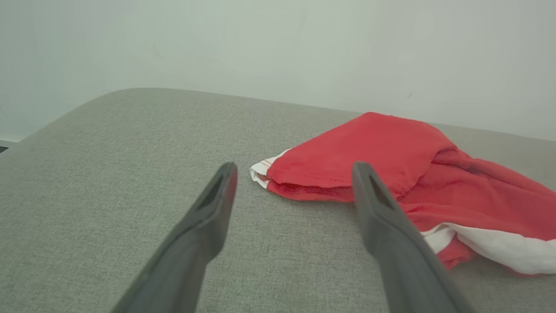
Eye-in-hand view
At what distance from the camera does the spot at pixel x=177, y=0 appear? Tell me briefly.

Roughly 23.8 in from the viewpoint.

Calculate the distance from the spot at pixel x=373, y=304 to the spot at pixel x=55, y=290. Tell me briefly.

Roughly 8.7 in in a straight line.

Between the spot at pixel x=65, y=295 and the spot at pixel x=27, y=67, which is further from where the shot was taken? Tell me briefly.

The spot at pixel x=27, y=67 is farther.

